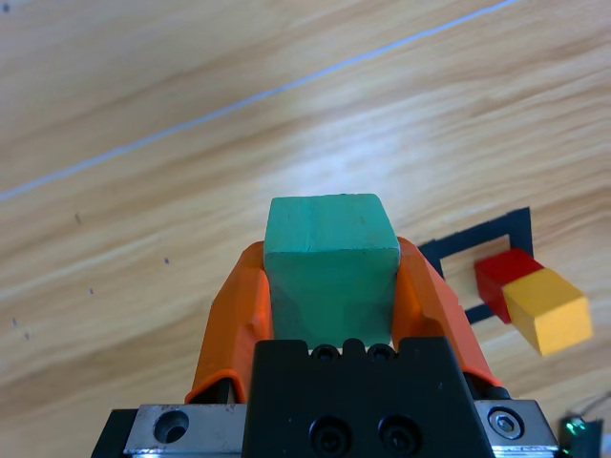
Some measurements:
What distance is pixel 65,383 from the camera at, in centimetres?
33.2 centimetres.
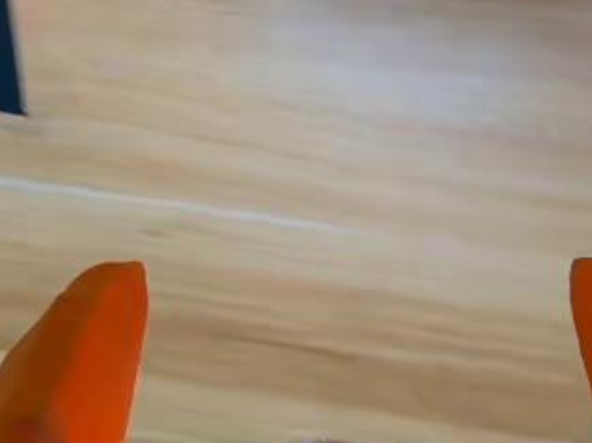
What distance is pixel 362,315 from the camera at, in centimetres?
29.8 centimetres.
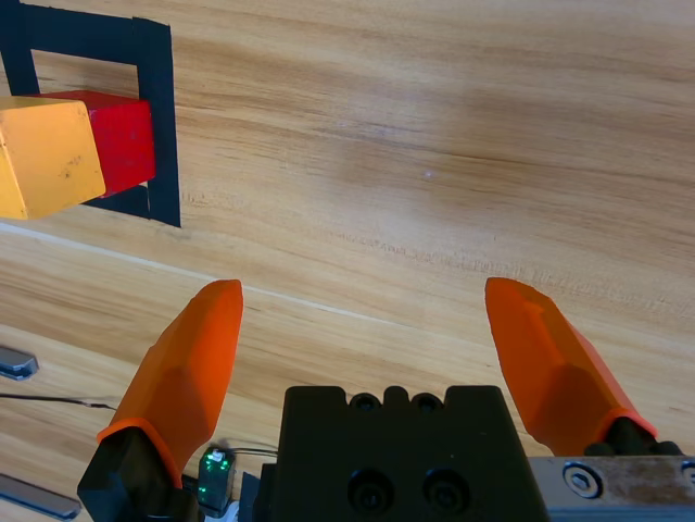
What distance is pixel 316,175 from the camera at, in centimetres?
21.0 centimetres.
